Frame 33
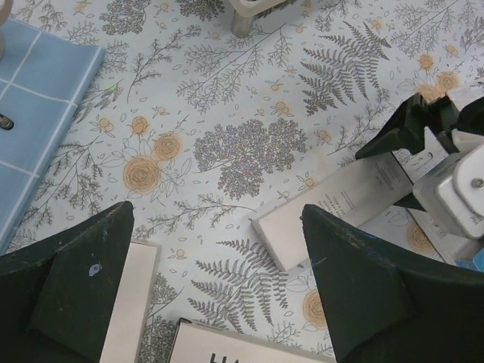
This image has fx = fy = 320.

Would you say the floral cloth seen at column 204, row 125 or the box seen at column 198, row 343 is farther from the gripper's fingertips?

The floral cloth

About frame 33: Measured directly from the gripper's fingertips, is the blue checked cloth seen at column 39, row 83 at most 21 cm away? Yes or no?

No

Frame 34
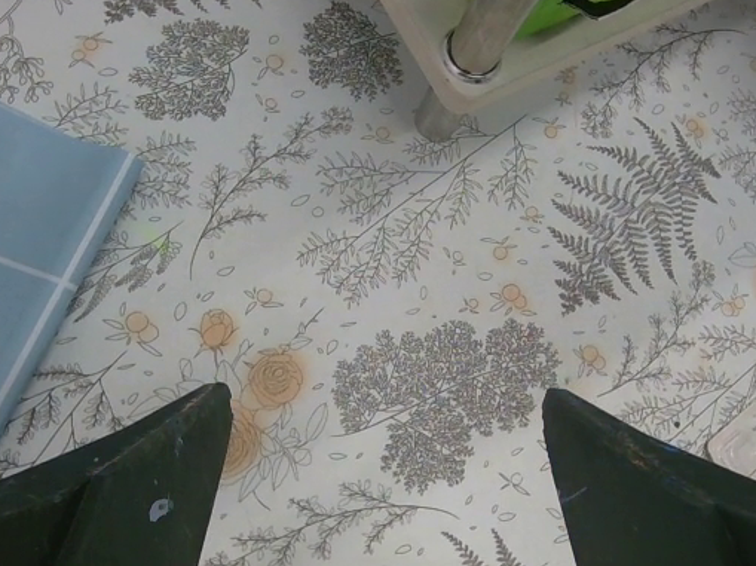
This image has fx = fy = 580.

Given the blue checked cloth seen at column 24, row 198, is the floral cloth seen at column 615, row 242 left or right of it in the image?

Right

